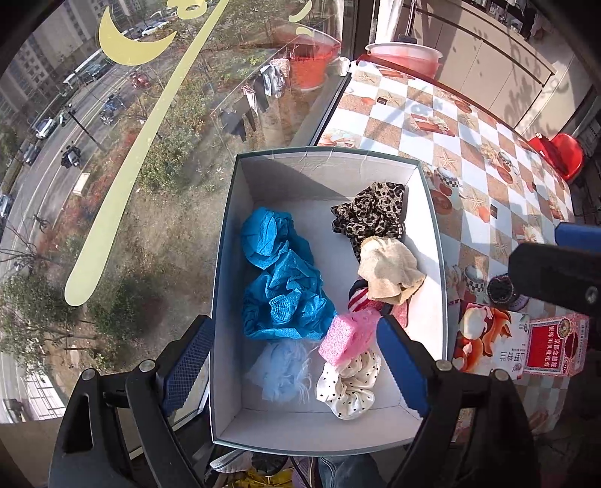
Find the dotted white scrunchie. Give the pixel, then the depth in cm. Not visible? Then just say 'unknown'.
(x=348, y=383), 22.3 centimetres
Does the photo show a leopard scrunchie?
yes
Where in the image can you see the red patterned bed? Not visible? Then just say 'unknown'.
unknown
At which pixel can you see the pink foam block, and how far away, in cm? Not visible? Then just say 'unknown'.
(x=344, y=338), 17.6 centimetres
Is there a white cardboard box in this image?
yes
